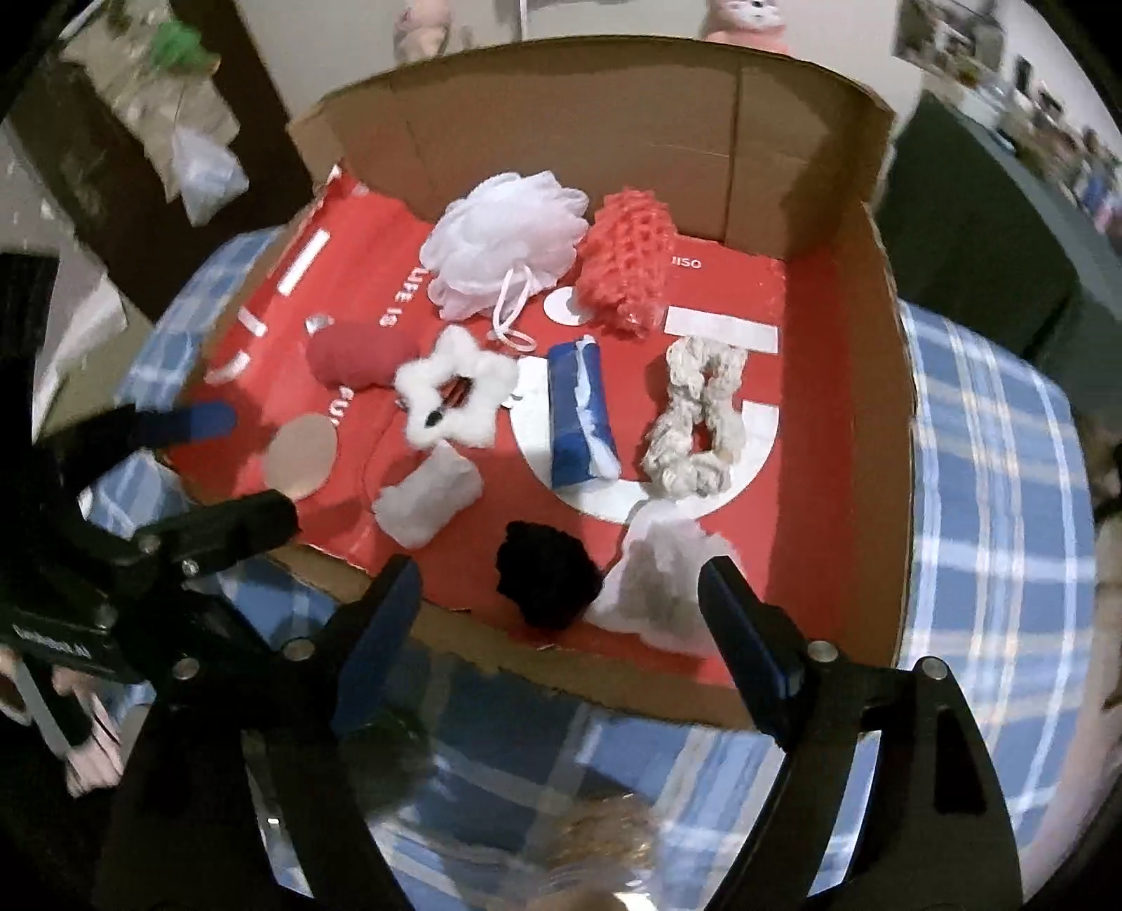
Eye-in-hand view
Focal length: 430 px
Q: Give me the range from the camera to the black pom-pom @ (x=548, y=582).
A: 14.8 centimeters.
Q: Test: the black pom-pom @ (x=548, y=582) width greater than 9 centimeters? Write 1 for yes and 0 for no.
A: 0
